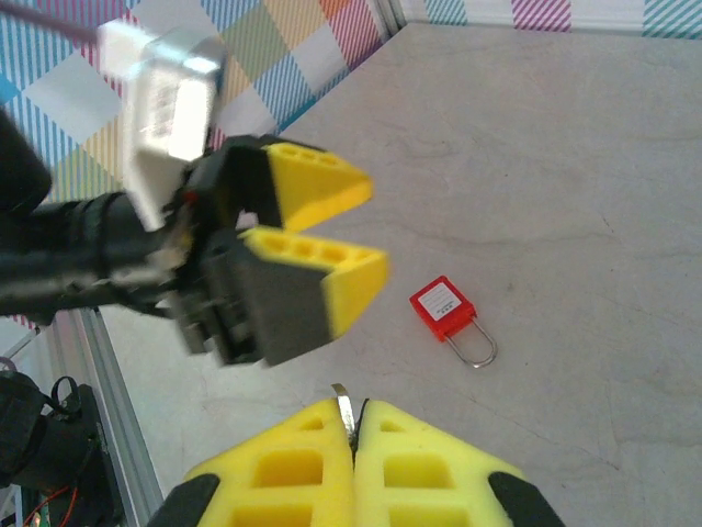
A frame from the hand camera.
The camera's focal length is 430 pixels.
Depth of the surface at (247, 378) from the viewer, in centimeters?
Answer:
43.3 cm
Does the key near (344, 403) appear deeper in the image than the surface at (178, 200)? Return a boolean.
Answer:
false
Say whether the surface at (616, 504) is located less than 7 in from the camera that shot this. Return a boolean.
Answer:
false
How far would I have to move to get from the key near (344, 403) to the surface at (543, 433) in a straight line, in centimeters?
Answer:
26.2 cm
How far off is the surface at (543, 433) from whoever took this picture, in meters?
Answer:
0.294 m
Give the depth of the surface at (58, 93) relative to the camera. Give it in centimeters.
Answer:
56.2 cm
